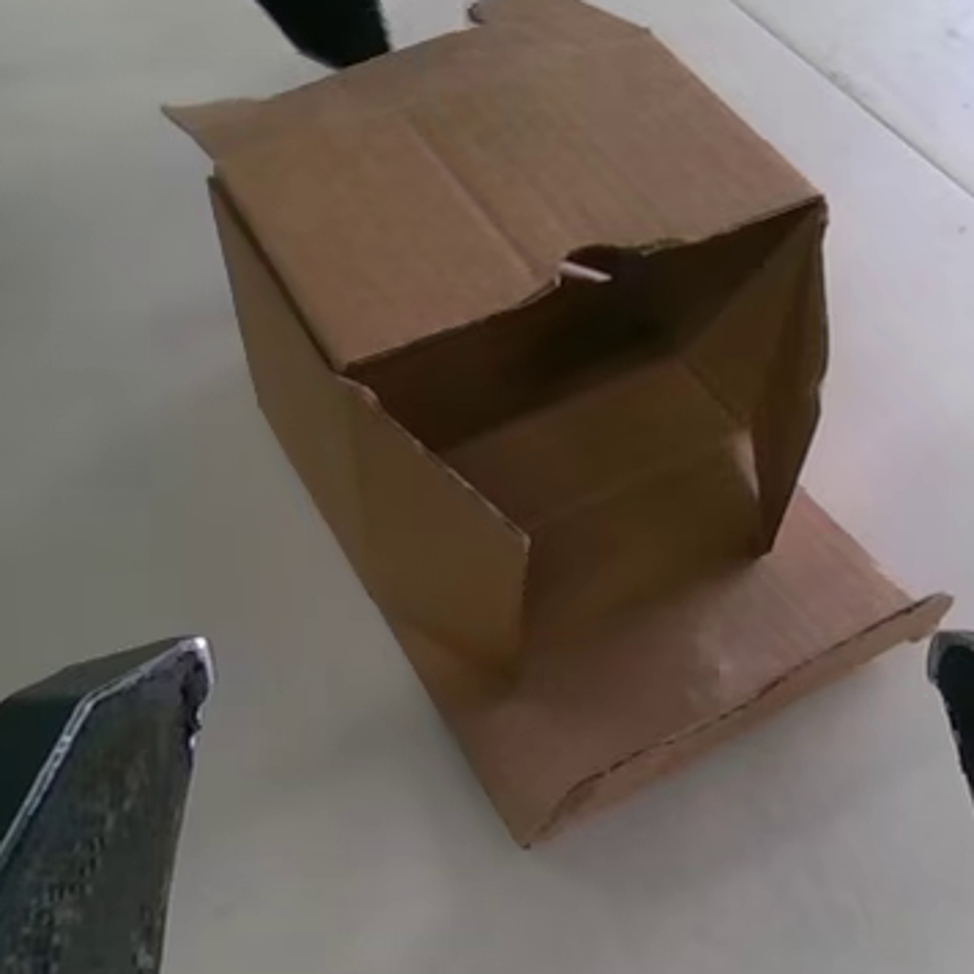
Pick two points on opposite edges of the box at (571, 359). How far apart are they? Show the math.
Actual span: about 15.8 cm
Edges: (406, 51), (760, 712)
Span in the image = sqrt((760 - 406)^2 + (712 - 51)^2) = 750 px
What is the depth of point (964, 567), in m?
0.220
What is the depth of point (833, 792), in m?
0.194
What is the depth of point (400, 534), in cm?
19.9
